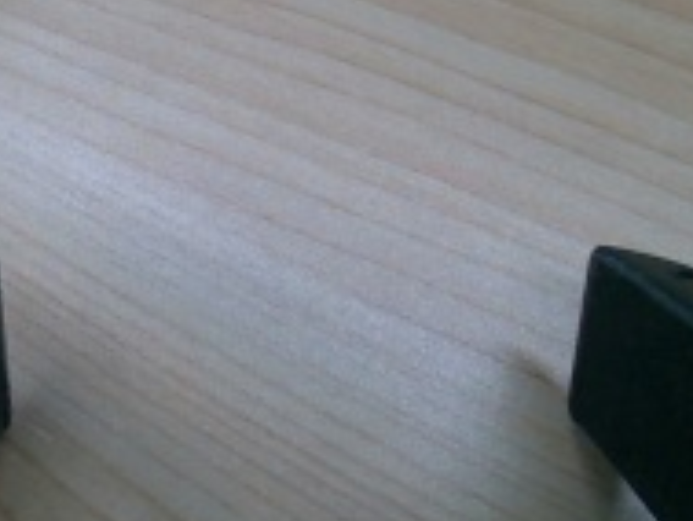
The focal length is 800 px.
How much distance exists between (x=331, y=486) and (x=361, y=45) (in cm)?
7.4

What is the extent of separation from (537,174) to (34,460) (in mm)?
84

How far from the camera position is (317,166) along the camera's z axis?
124 millimetres

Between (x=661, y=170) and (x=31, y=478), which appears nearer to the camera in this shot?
(x=31, y=478)

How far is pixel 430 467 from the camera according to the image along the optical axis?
0.104 metres

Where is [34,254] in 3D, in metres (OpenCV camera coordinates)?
(-0.045, -0.001, 0.110)

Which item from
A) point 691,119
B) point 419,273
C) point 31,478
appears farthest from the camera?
point 691,119

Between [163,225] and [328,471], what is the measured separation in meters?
0.042

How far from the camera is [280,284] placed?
4.46 inches

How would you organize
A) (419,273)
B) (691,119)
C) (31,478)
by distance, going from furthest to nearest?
(691,119) > (419,273) > (31,478)

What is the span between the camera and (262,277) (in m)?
0.113

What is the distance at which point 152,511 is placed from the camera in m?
0.096

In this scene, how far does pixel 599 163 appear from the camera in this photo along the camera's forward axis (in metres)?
0.131

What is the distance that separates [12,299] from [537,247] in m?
0.076

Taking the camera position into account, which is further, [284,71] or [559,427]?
[284,71]

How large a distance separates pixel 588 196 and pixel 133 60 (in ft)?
0.247

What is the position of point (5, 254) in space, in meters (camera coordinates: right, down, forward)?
(-0.049, -0.001, 0.109)

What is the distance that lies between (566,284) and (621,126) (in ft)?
0.103

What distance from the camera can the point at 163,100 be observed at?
126 millimetres

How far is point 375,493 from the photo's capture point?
4.00 inches

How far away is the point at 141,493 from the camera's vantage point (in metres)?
0.097

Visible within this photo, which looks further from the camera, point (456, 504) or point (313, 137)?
point (313, 137)

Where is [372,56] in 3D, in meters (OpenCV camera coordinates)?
(0.004, -0.034, 0.136)
